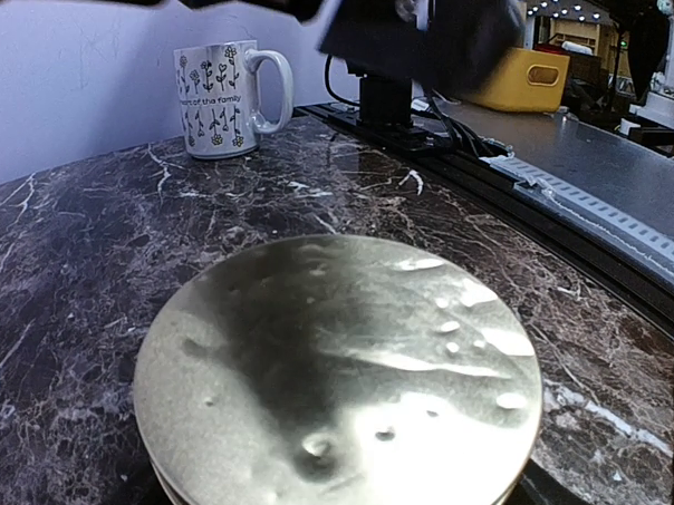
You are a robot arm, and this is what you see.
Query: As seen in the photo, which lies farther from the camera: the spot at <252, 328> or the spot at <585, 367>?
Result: the spot at <585, 367>
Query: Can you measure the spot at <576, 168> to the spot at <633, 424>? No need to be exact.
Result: 13 in
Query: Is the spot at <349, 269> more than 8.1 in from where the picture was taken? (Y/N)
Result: N
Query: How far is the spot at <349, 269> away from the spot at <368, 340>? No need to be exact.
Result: 1 in
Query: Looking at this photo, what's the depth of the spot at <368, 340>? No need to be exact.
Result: 3 in
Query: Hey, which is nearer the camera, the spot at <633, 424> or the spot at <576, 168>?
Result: the spot at <633, 424>
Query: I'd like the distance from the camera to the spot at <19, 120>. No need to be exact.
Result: 16 in
